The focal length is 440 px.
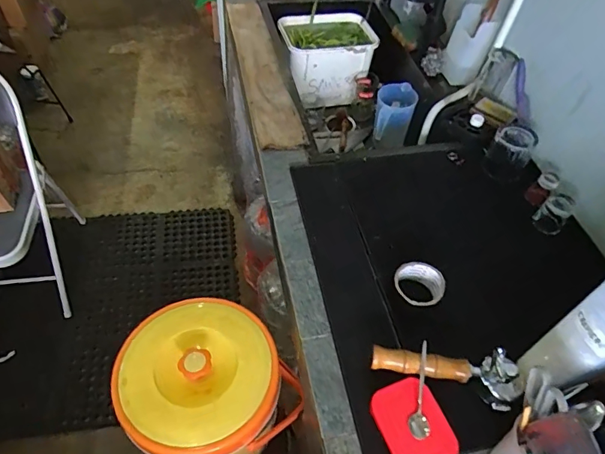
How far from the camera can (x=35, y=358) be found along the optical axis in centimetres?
150.0

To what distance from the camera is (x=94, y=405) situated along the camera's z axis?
56.59 inches

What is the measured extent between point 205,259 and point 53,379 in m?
0.68

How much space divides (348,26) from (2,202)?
1202mm

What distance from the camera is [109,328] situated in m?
1.63

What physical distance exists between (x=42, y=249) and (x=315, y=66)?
43.88 inches

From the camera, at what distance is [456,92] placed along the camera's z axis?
1.11 m

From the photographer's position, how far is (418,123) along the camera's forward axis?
3.762ft

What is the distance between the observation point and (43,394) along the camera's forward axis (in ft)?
4.71

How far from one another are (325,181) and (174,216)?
119.9 centimetres

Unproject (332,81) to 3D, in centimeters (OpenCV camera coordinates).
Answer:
(8.8, -42.7, 131.1)

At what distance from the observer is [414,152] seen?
1.00m

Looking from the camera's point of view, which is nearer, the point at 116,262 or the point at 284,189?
the point at 284,189

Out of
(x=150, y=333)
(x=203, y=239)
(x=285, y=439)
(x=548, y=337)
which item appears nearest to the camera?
(x=548, y=337)

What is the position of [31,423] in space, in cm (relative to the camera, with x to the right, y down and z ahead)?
(-85.5, 62.0, 137.0)

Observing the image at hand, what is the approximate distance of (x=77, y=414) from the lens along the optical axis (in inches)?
55.53

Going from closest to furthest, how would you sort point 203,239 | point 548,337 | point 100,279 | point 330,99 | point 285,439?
point 548,337
point 285,439
point 330,99
point 100,279
point 203,239

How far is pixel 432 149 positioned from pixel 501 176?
0.16 meters

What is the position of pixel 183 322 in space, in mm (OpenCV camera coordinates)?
(-232, 185, 852)

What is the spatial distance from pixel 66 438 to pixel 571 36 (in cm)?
170.3

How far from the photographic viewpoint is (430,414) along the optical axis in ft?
1.97

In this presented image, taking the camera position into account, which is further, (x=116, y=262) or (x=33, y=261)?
(x=116, y=262)

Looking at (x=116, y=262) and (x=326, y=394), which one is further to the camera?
(x=116, y=262)
